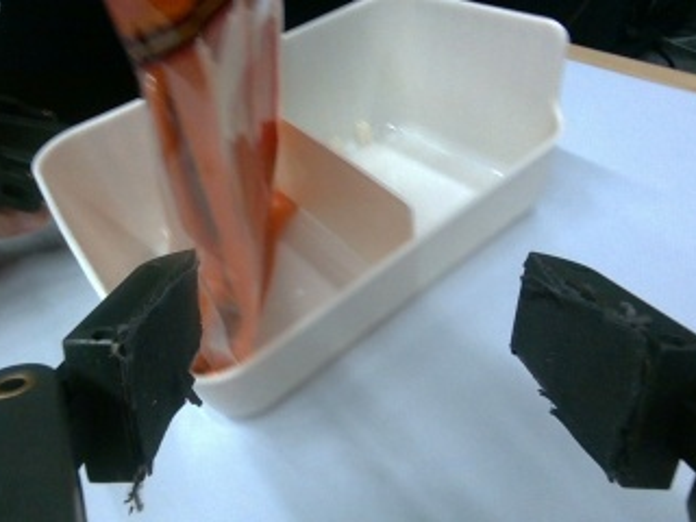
What is the distance between the camera and pixel (425, 57)? [cm] Answer in JSON.
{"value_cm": 30.1}
How far does the camera sit from pixel (373, 375)? [cm] Answer in JSON.
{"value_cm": 21.9}
From where this photo was taken, how far away is pixel (414, 94)? [cm] Answer in JSON.
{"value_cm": 32.2}
Let me know the depth of pixel (59, 290). [cm] Answer in JSON.
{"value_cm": 27.2}
Camera-to-pixel (694, 409) range? [cm] Answer in JSON.
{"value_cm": 6.9}
Based on this photo, what's the distance between pixel (425, 57) and pixel (414, 94)? [cm] Answer in JSON.
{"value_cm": 2.7}
At what distance from the camera does pixel (379, 85) appear? [cm] Answer in JSON.
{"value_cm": 32.3}
